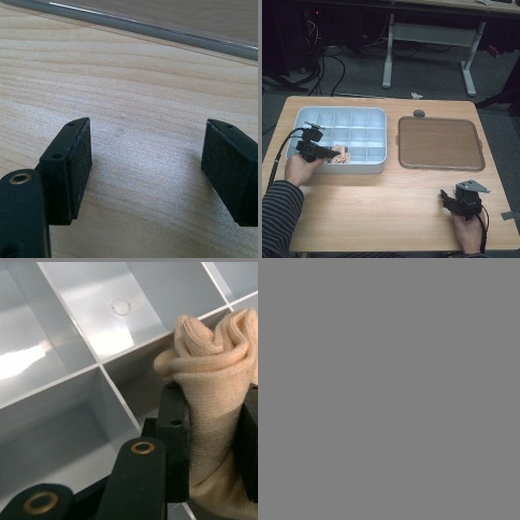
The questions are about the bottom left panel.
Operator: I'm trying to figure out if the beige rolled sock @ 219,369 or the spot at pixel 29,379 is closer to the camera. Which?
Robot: Going with the beige rolled sock @ 219,369.
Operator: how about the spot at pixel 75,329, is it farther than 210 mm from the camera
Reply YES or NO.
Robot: NO
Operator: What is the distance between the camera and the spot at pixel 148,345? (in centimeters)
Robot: 10.2 cm or so.
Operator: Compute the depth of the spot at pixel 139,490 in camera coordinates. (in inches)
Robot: The camera is 2.2 in from the spot at pixel 139,490.
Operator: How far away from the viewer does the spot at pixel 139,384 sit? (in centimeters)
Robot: Estimated at 15.3 cm.
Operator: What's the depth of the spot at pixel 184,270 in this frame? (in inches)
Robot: 5.0 in from the camera.
